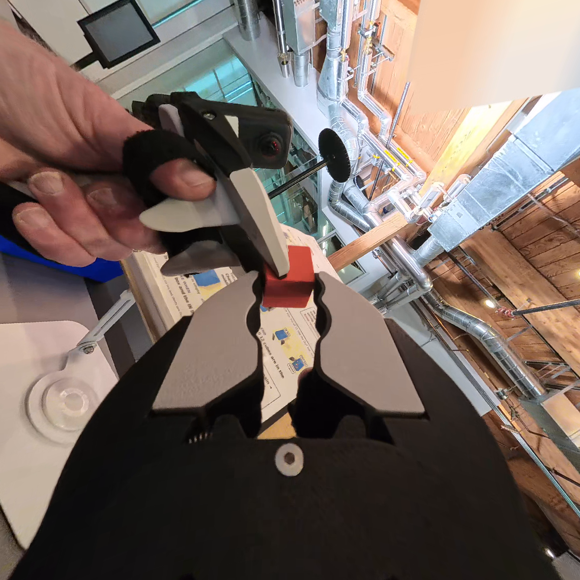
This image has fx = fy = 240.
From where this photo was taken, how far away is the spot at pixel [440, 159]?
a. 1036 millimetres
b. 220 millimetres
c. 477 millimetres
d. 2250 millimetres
d
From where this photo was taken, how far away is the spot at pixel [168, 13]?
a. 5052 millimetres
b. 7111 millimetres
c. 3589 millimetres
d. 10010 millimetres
c
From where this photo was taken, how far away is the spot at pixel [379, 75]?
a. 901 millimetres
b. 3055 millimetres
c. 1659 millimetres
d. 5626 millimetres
b
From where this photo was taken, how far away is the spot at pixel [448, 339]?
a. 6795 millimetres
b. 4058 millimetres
b
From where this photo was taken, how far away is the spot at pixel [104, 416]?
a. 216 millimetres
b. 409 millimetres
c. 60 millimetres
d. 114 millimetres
c
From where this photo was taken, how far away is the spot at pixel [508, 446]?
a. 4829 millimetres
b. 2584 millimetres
a
